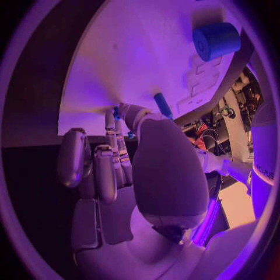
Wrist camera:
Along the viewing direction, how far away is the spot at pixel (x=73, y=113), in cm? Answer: 9.7
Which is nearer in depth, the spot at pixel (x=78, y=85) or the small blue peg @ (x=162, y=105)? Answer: spot at pixel (x=78, y=85)
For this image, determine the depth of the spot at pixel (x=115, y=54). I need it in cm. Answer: 5.7
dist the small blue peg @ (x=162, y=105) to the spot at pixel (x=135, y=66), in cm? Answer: 6.4
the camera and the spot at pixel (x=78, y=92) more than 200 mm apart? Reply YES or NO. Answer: NO
